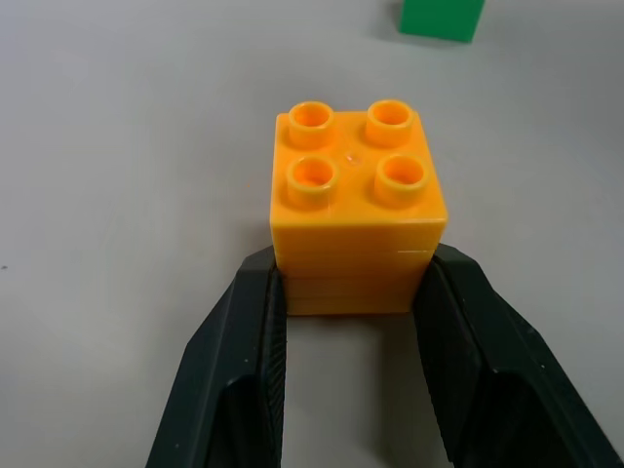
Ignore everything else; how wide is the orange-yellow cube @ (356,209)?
3.3 centimetres
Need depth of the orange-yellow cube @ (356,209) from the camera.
7.1 centimetres
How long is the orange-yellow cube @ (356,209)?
4.8 centimetres
